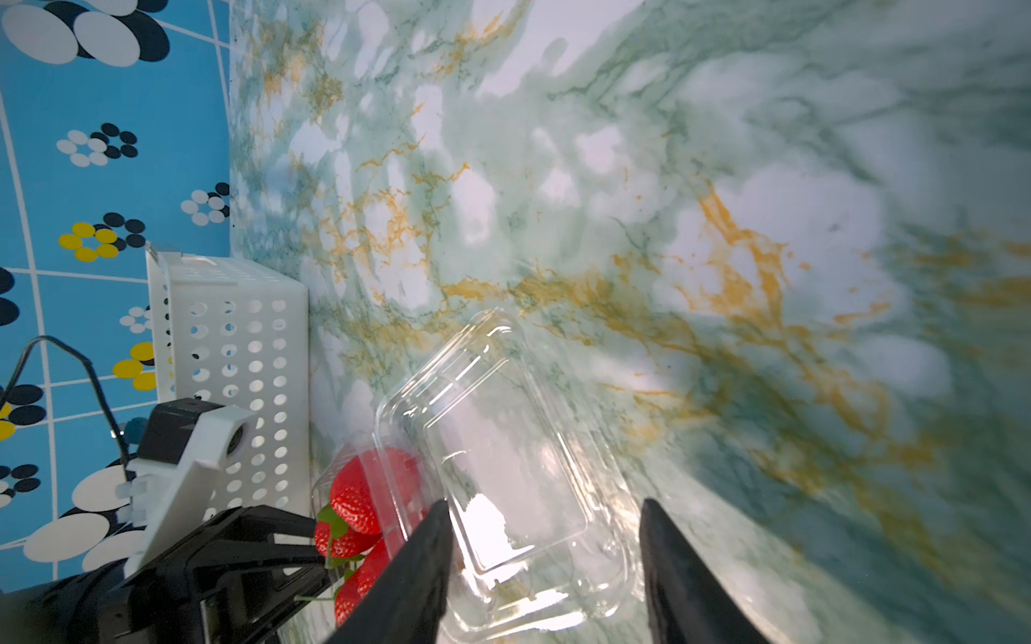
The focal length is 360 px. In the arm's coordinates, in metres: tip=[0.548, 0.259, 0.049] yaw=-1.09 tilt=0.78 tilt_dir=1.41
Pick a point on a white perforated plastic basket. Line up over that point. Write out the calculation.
White perforated plastic basket: pixel (234, 334)
Going straight down, the gripper lands at: (599, 473)
Gap right in the picture ≈ -0.276 m
Gap up in the picture ≈ 0.031 m
Picture right, in the arm's axes = (cos(yaw), sin(yaw)) = (cos(-1.09), sin(-1.09)) = (0.462, -0.887)
Picture up, in the arm's axes = (-sin(yaw), cos(yaw)) = (0.887, 0.462)
Move = gap right × picture right + gap up × picture up = -0.276 × (0.462, -0.887) + 0.031 × (0.887, 0.462) = (-0.100, 0.259) m
Target = tip + move = (0.548, 0.259) + (-0.100, 0.259) = (0.448, 0.518) m
Length of the move = √((-0.100)² + 0.259²) = 0.278 m
Lined up before the move (within 0.02 m)? 0.278 ≥ 0.02, so no
